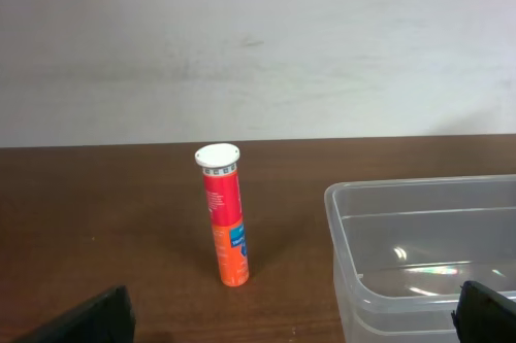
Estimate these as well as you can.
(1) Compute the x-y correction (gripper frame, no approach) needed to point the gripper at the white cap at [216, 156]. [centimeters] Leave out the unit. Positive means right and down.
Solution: [-6.4, 2.4]
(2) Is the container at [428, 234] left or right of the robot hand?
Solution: right
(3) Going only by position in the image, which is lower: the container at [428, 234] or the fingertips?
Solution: the fingertips
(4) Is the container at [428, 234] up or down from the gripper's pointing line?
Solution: down
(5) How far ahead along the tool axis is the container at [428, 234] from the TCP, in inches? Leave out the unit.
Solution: 7.8
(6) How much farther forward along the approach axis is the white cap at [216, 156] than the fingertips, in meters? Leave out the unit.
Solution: 0.174
